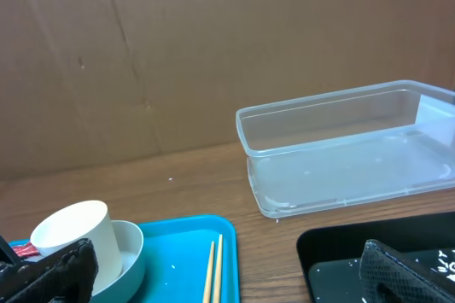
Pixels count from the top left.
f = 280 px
Prompt: Which sideways direction, left or right, would not bring the gripper nearer to the cup @ x=80, y=221 as the camera sees it?
Response: right

Prompt: If you counted objects on each side of the photo's vertical midline, which side's count, right or left, would include the cup @ x=80, y=221?
Response: left

